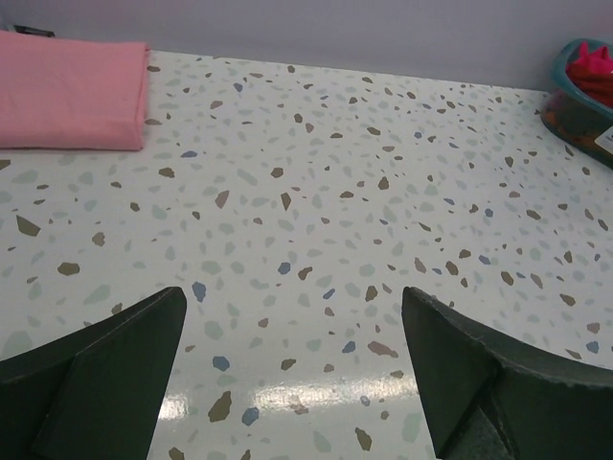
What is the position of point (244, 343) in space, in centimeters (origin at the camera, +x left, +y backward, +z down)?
(6.3, -34.4, 10.2)

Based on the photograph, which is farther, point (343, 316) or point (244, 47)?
point (244, 47)

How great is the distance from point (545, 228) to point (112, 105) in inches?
22.78

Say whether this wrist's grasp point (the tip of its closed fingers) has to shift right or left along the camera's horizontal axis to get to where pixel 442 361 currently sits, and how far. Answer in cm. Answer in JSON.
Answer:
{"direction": "right", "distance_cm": 4.4}

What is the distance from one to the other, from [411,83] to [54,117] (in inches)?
20.85

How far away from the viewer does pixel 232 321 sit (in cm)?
35.3

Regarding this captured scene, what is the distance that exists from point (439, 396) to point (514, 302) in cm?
37.7

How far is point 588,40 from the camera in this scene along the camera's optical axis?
2.222 feet

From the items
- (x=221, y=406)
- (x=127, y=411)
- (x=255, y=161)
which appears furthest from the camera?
(x=255, y=161)

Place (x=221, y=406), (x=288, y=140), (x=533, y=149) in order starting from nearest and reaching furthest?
(x=221, y=406)
(x=288, y=140)
(x=533, y=149)

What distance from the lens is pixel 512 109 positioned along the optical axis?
0.66 metres

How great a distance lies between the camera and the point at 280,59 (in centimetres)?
63.5

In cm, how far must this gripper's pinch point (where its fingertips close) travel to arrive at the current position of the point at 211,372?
21.6

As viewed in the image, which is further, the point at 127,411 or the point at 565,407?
the point at 127,411

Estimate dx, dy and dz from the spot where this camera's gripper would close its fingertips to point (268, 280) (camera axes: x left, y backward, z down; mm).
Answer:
(37, -236, 24)

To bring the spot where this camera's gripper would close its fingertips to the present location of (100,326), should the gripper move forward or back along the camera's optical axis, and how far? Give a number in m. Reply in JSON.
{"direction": "back", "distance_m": 0.049}

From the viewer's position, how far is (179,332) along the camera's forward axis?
0.14m

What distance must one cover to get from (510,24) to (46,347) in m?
0.78

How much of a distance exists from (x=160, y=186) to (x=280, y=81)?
0.27 metres

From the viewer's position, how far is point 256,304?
0.37 metres

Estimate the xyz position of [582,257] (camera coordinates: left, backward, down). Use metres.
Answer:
(-0.357, -0.488, 0.032)

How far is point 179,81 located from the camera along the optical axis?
1.741ft

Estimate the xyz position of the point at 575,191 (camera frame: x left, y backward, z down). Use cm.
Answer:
(-40.1, -56.3, -6.4)

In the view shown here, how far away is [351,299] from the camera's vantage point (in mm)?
390

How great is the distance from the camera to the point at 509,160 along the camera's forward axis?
57.4 cm

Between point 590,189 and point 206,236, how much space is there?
1.894ft
